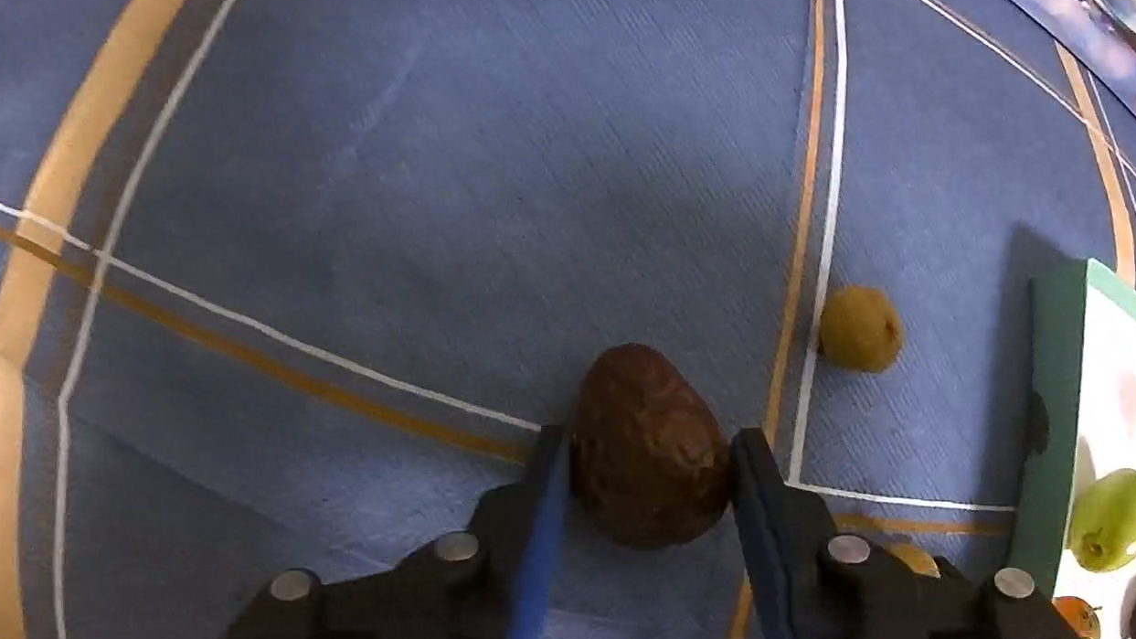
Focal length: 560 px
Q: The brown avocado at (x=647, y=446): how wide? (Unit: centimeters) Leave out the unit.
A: 3.2
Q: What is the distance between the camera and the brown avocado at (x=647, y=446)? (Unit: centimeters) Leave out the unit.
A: 10.5
